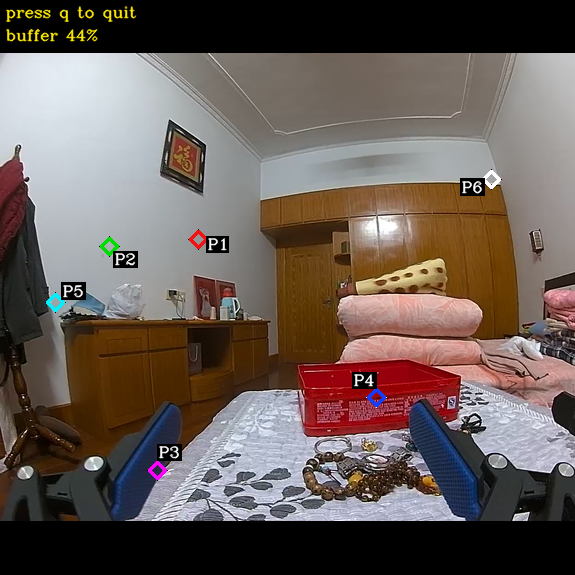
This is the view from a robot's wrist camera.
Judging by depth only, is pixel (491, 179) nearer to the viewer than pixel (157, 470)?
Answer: no
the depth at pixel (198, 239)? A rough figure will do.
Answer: roughly 2.8 meters
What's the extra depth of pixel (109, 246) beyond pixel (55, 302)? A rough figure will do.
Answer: roughly 0.5 meters
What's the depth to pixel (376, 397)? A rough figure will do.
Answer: roughly 0.3 meters
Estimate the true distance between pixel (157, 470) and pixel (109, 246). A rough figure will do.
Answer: roughly 2.2 meters
